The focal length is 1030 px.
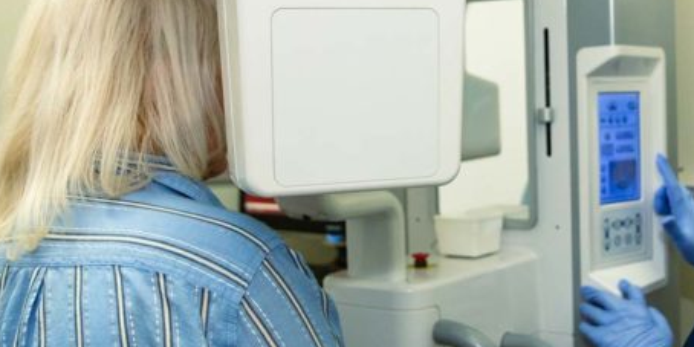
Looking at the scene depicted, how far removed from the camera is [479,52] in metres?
1.55

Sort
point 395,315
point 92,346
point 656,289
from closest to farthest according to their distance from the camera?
point 92,346
point 395,315
point 656,289

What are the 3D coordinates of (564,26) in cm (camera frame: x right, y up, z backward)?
(30, 20, -144)

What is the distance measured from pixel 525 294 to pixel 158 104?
0.70m

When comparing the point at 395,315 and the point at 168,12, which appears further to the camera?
the point at 395,315

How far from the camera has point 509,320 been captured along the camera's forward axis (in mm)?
1463

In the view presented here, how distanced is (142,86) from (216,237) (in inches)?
6.5

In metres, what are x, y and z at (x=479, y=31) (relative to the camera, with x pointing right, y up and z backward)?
(0.20, 0.21, -1.56)

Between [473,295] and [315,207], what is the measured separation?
0.28 metres

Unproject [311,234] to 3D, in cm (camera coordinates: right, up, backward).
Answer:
(-8, -14, -237)

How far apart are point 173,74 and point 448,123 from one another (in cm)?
27

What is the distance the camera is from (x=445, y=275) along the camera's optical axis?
138cm

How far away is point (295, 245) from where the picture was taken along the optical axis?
2399 millimetres

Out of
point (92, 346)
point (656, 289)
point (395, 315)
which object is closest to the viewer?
point (92, 346)

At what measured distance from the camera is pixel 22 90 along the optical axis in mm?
989

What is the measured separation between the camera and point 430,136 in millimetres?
1018

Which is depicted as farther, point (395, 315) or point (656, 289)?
point (656, 289)

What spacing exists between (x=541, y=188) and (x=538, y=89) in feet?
0.46

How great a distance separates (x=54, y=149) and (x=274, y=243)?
0.22 metres

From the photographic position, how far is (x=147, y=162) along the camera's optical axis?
98 cm

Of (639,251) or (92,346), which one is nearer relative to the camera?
(92,346)

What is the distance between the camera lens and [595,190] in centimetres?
144

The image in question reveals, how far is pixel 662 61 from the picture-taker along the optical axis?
1.54 m
